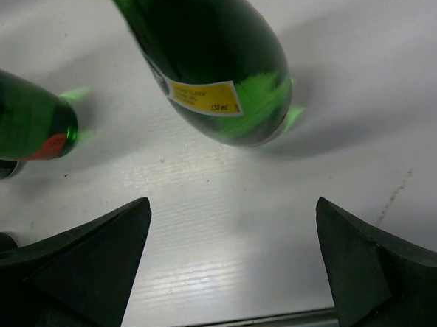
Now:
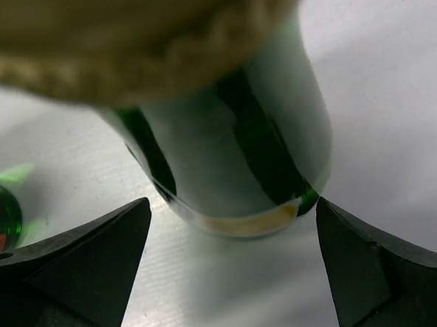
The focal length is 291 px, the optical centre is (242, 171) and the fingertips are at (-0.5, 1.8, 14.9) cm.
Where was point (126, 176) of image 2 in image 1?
[154, 102]
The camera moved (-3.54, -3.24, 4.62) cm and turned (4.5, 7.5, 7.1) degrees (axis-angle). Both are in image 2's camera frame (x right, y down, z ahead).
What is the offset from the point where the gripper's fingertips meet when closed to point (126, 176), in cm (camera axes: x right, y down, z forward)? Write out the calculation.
In image 1: (154, 102)
Lens distortion: small
Without the rotation = (154, 102) rotated by (-4.5, -7.5, -7.1) degrees = (105, 137)
Parallax in y = 137 - 176 = -39 px
Pixels from centre = 137 - 171 = -34 px
Depth = (focal length · move down - pixels from centre · move ahead) / parallax = (291 · (-3.24) - (-34) · 4.62) / (-39) = (-942.84 - (-157.08)) / (-39) = -785.76 / (-39) = 20.1 cm
Right of the camera = (x - centre x) · depth / focal length = (126 - 242) · 20.1 / 291 = -8.0 cm
Down from the camera = (y - centre y) · depth / focal length = (176 - 171) · 20.1 / 291 = 0.3 cm
Offset = (right, down, depth) - fingertips = (-8.0, 0.3, 20.1) - (-0.5, 1.8, 14.9) = (-7.5, -1.5, 5.2) cm
Would closing now pinch that exact spot? no
